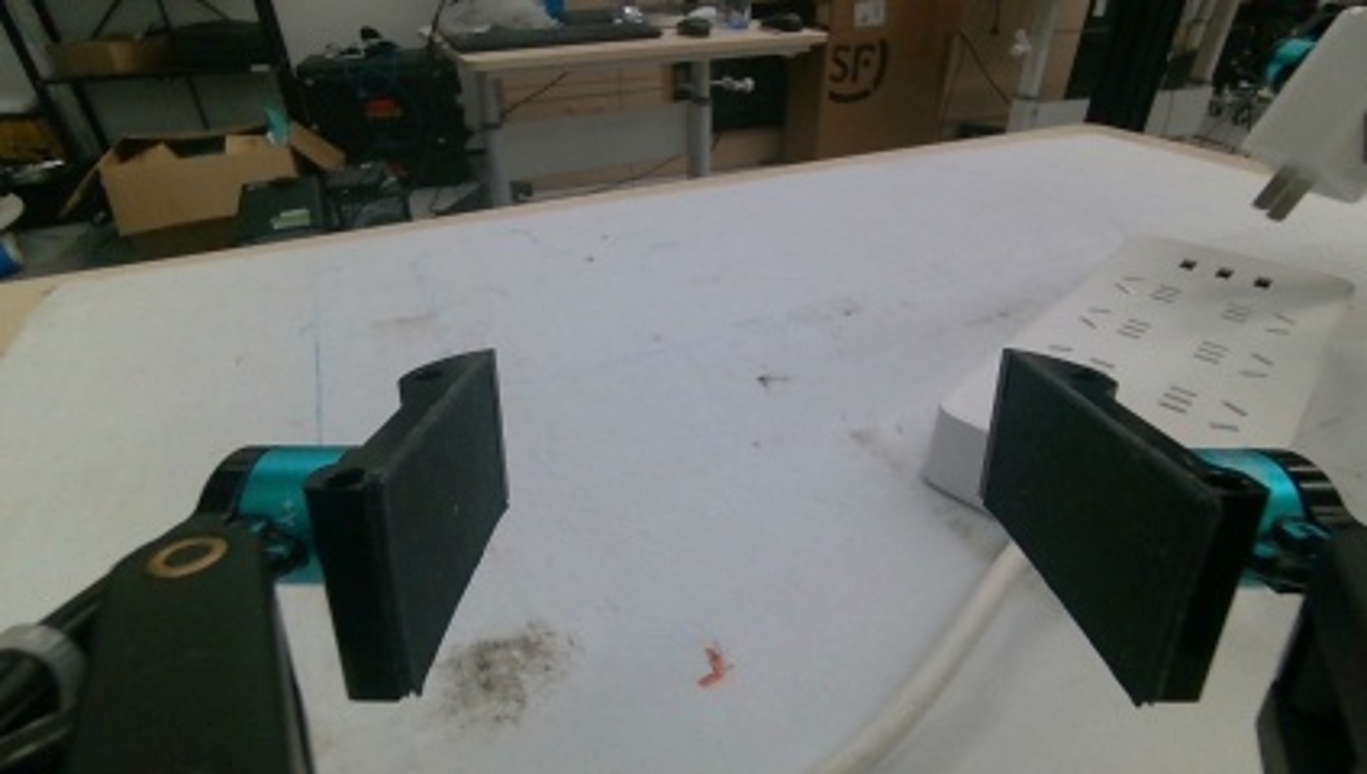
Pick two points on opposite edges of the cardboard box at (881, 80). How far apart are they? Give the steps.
Real size ≈ 57.3 cm
Endpoints: (791, 80), (943, 80)
Size in pixels = 943 - 791 = 152 px
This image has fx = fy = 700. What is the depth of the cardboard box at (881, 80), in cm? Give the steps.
Depth = focal length × real size / size in pixels = 700 × 57.3 / 152 = 263.9 cm
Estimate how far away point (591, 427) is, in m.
0.264
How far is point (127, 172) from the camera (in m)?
1.923
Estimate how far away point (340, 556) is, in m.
0.070
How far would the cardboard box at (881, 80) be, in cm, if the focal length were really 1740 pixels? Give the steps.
Depth = focal length × real size / size in pixels = 1740 × 57.3 / 152 = 655.9 cm
